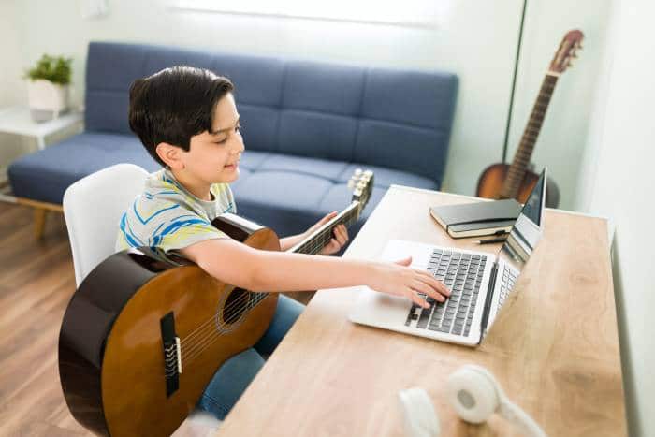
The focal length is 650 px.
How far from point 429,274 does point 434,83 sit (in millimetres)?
1721

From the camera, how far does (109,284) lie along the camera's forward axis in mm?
1141

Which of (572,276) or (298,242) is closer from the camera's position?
(572,276)

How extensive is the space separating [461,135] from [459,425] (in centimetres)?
221

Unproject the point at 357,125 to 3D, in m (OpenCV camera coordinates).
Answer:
(0.13, -0.41, 2.88)

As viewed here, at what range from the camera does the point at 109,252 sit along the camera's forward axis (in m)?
1.46

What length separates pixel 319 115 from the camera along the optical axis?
2924 millimetres

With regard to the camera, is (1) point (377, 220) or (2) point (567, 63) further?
(2) point (567, 63)

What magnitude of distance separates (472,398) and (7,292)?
2.20m

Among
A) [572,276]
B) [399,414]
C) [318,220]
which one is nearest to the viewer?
[399,414]

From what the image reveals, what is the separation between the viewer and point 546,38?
273 centimetres

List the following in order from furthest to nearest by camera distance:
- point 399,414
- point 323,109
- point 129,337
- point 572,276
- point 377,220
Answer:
1. point 323,109
2. point 377,220
3. point 572,276
4. point 129,337
5. point 399,414

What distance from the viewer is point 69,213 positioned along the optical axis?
4.47ft

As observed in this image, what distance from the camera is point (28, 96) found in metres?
3.42

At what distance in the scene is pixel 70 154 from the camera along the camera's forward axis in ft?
9.57

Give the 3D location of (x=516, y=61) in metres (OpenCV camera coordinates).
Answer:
(0.78, -0.65, 2.69)

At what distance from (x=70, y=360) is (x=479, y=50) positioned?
226 centimetres

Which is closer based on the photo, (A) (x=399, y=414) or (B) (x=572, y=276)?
(A) (x=399, y=414)

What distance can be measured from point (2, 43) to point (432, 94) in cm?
231

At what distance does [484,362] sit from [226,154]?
25.8 inches

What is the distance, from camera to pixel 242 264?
47.9 inches

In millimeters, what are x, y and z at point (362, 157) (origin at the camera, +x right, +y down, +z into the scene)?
(157, -272, 2912)

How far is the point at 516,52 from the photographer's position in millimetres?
2764
